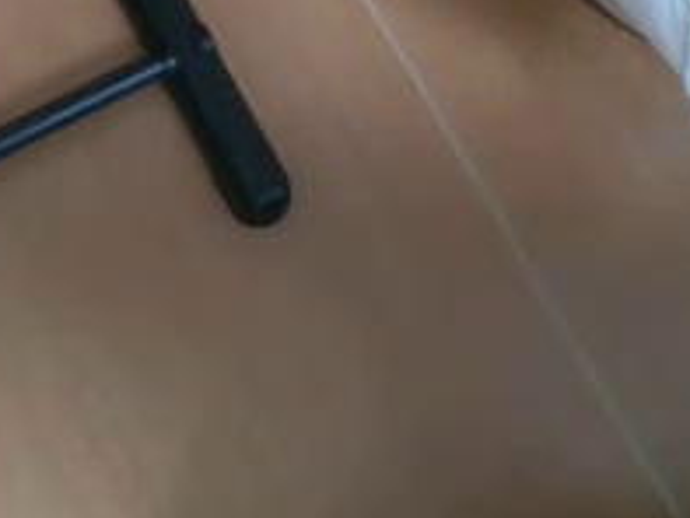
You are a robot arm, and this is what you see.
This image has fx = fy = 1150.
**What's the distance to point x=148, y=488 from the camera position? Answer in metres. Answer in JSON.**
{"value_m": 0.72}

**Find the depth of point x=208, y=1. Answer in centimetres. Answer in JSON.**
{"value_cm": 77}

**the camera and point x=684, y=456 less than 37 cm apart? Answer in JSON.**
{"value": false}

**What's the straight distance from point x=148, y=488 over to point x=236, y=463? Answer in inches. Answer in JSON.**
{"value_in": 2}

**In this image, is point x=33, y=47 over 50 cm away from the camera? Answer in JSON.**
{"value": true}

